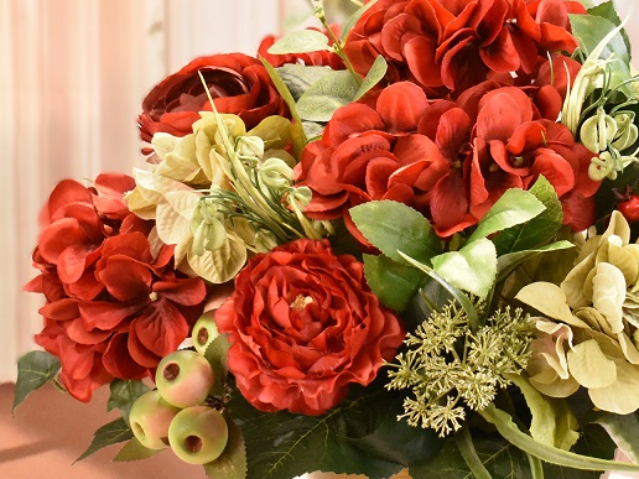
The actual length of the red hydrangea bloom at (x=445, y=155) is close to 0.17 m.
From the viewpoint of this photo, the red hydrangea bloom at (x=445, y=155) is 1.19 m away.
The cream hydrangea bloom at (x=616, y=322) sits 1.17 m from the camera.
